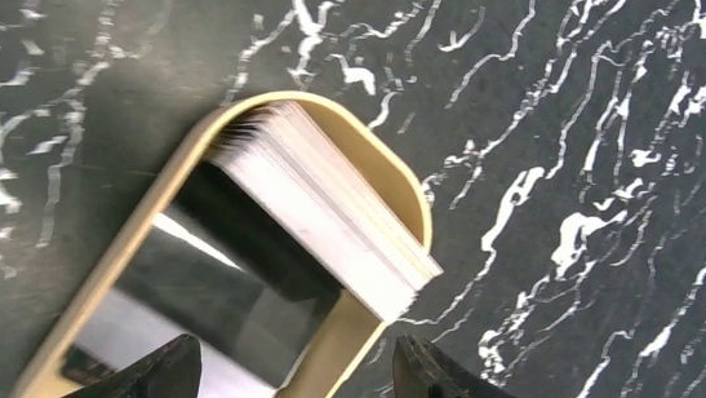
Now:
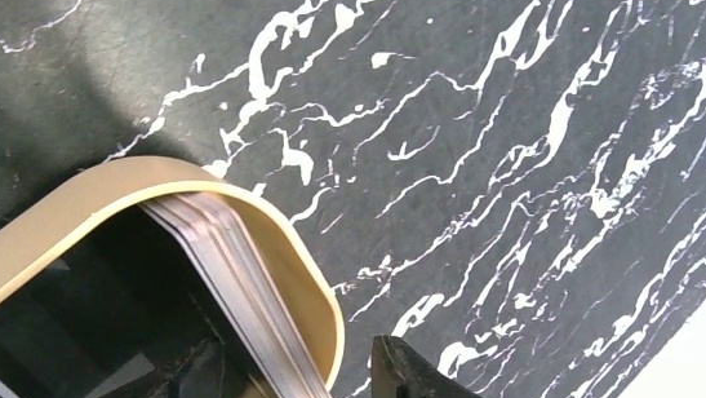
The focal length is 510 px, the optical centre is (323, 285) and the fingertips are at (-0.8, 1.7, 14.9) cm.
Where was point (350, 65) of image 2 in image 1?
out of view
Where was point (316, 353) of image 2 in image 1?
[408, 221]
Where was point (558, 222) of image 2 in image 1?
[659, 64]
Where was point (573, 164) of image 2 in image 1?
out of view
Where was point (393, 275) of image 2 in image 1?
[481, 158]
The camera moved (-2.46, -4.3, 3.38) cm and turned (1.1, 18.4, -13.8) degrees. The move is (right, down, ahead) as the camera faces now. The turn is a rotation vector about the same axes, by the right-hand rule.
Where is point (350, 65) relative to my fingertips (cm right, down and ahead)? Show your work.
Same point in image 1: out of view, so can't triangulate
Depth by eye ≈ 17.8 cm
Right of the camera = (x - centre x) · depth / focal length = (350 - 323) · 17.8 / 510 = 0.9 cm
Down from the camera = (y - centre y) · depth / focal length = (65 - 285) · 17.8 / 510 = -7.7 cm
Offset = (right, down, depth) - fingertips = (0.9, -7.7, 17.8) - (-0.8, 1.7, 14.9) = (1.7, -9.4, 2.9) cm
Between the fingers? no
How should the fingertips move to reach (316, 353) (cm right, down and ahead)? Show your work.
Same point in image 1: (408, 221)
Lens distortion: small
Without the rotation = (408, 221) rotated by (-1.1, -18.4, 13.8) degrees = (256, 233)
Shift in y = 233 - 353 = -120 px
Pixels from centre = 233 - 285 = -52 px
Depth = (focal length · move down - pixels from centre · move ahead) / shift = (510 · (-4.3) - (-52) · 3.38) / (-120) = (-2193 - (-175.76)) / (-120) = -2017.24 / (-120) = 16.8 cm
Right of the camera = (x - centre x) · depth / focal length = (316 - 323) · 16.8 / 510 = -0.2 cm
Down from the camera = (y - centre y) · depth / focal length = (353 - 285) · 16.8 / 510 = 2.2 cm
Offset = (right, down, depth) - fingertips = (-0.2, 2.2, 16.8) - (-0.8, 1.7, 14.9) = (0.6, 0.5, 1.9) cm
Between the fingers? maybe
